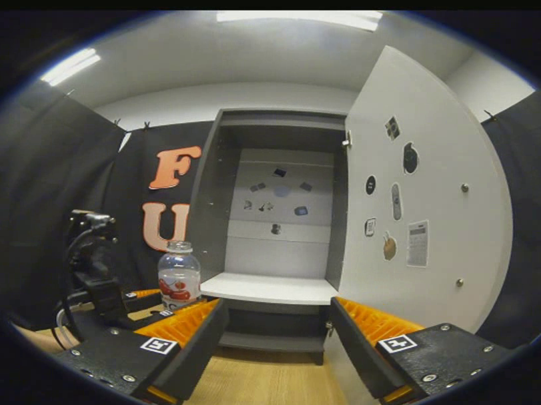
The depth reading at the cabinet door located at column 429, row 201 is 173 mm.
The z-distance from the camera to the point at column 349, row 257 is 430 mm.
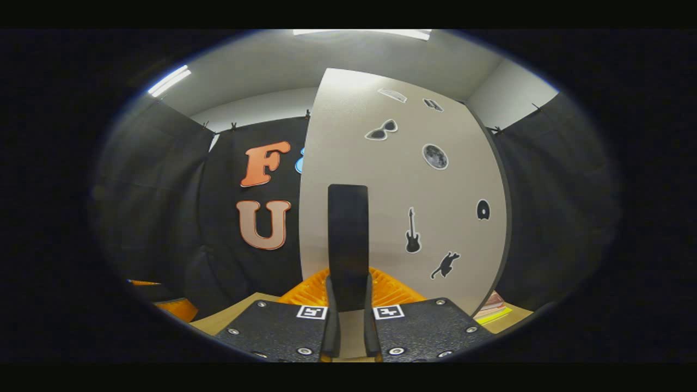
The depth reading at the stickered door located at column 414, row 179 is 198 mm.
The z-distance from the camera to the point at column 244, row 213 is 724 mm.
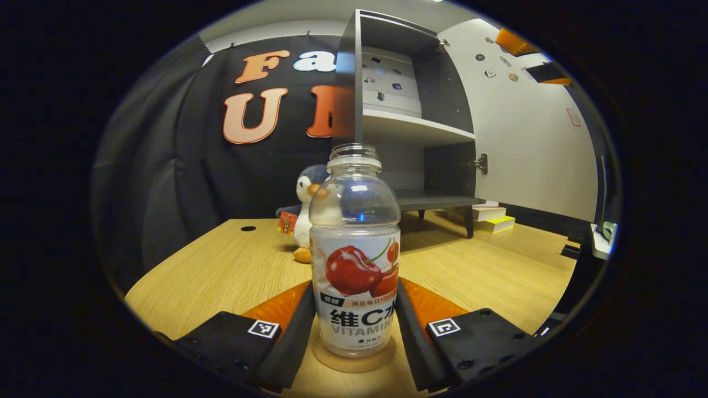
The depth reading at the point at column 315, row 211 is 114 mm.
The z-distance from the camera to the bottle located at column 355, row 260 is 94 mm.
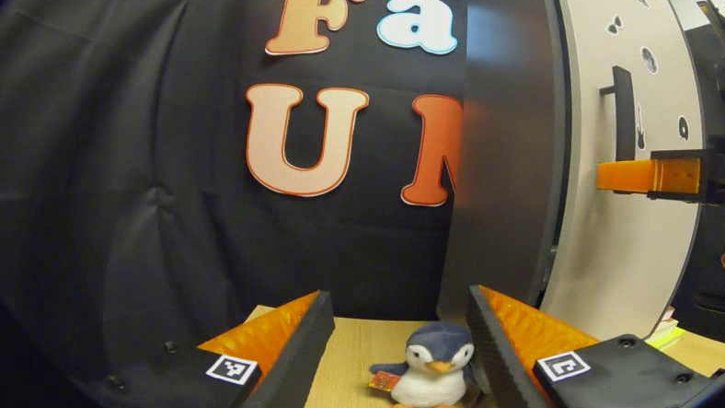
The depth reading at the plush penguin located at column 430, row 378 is 375 mm.
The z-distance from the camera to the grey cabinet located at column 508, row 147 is 360 mm.
